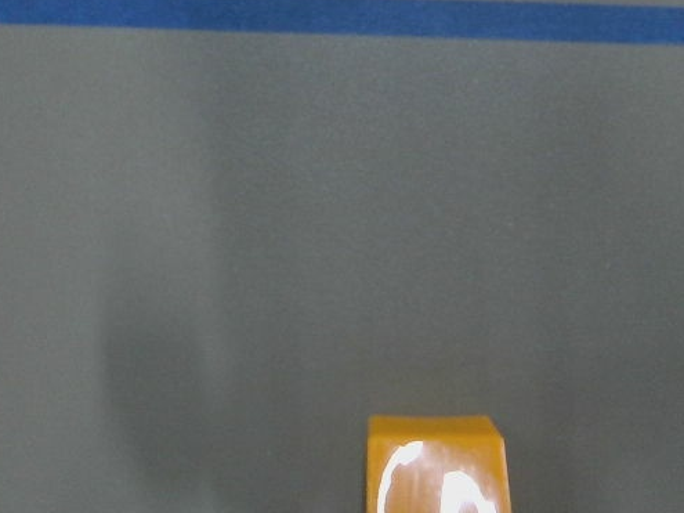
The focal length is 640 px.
Prompt: Is it the case that the orange trapezoid at (437, 491) is closer to the camera than pixel (553, 209)? (yes/no)
Response: yes

Prompt: What's the as-the-crow-flies distance from the orange trapezoid at (437, 491) to pixel (596, 39)? Roughly is fine. Say it as you would aloud.
Response: twelve centimetres

Prompt: Quick one: depth of pixel (94, 62)? Roughly is fine. Say it as you would aloud.
Response: seventeen centimetres

Prompt: Depth of pixel (445, 409) from the viewer? Roughly is fine. Say it as you would aloud.
Response: sixteen centimetres

Prompt: Work out how far pixel (451, 176) is from the camera's viewpoint. Roughly is fine. Say it as you would aloud.
Response: sixteen centimetres

Prompt: Depth estimate for pixel (36, 360), please. Roughly is fine. Say it as you would aloud.
Response: seventeen centimetres

Prompt: How far away from the viewer does pixel (596, 39) sit? Roughly is fine. Say it as you would aloud.
Response: sixteen centimetres

